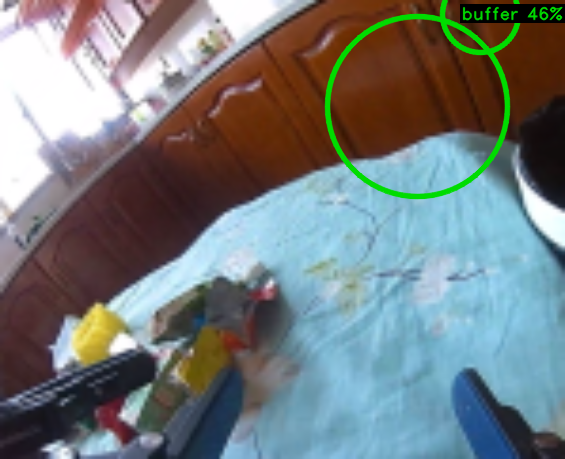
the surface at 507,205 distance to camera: 21.3 centimetres.
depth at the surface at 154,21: 134.9 centimetres.
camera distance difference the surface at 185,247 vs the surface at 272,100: 61.4 centimetres.
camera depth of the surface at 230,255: 45.3 centimetres.
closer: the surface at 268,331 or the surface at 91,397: The surface at 91,397.
